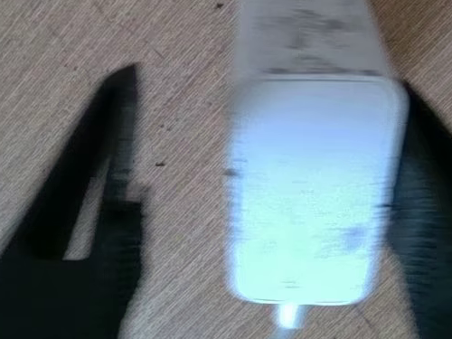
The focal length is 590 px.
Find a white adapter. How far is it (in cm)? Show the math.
Location: (319, 104)
Endpoints: (232, 137), (401, 143)
Size in pixels = sqrt((401 - 232)^2 + (143 - 137)^2) = 169 px
Physical size ≈ 3.0 cm
Distance from the camera = focal length * physical size / size in pixels = 590 * 3.0 / 169 = 10.5 cm
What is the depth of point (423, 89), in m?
0.15
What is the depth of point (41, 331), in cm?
7.4
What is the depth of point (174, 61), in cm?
15.4
